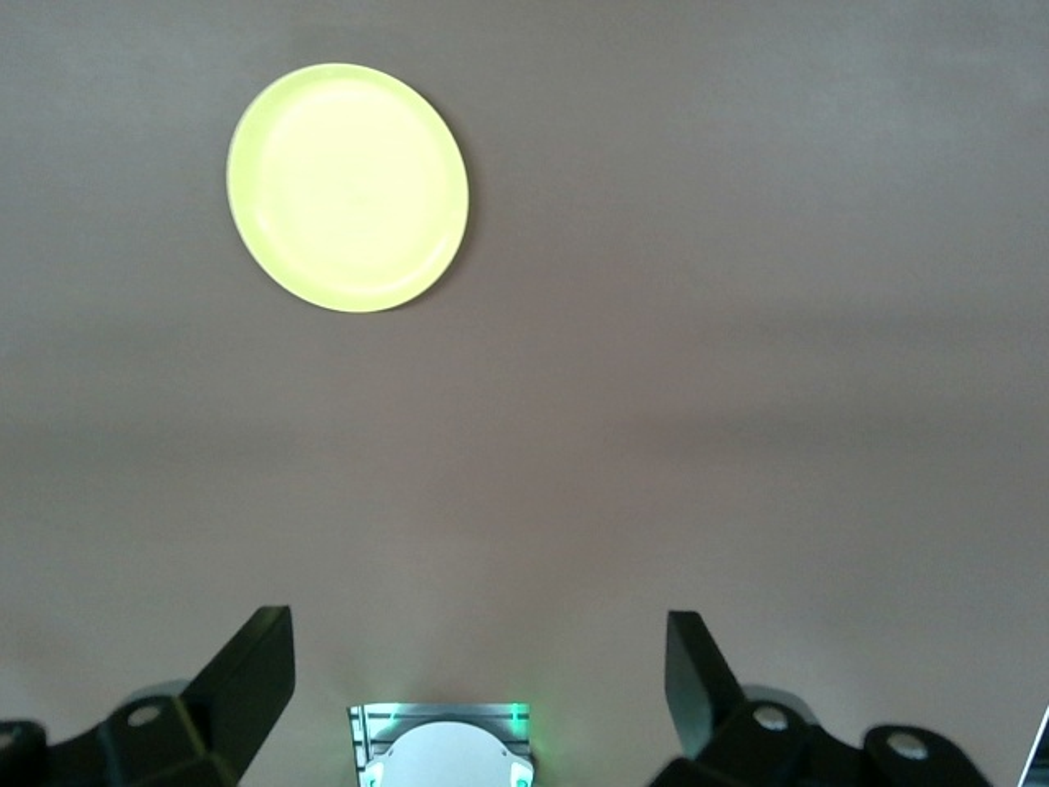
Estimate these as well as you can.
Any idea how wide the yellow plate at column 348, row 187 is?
About 188 millimeters, judging by the image.
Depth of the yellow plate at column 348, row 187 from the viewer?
505 millimeters from the camera.
